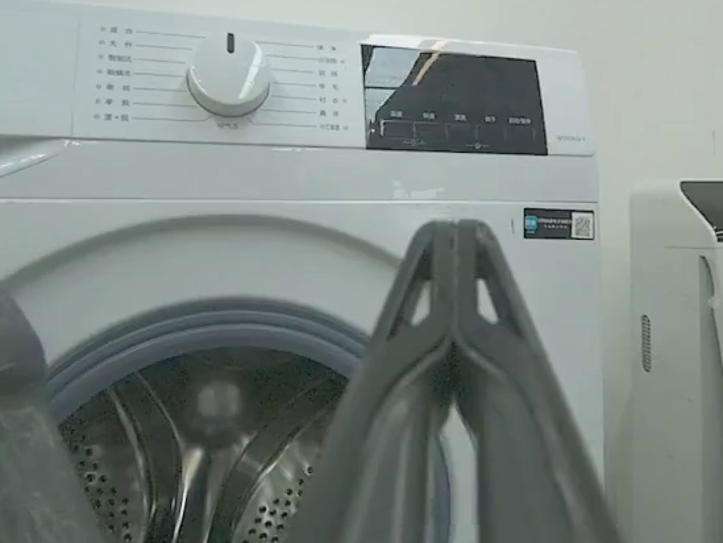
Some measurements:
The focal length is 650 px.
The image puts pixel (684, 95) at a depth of 40.0 inches.
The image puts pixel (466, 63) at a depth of 19.6 inches.
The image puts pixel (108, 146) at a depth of 17.3 inches.
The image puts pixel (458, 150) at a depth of 19.3 inches.
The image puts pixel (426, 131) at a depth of 19.2 inches.
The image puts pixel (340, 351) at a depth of 19.2 inches.
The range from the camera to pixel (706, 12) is 39.5 inches.
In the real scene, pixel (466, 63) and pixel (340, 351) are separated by 9.6 inches, point to point.
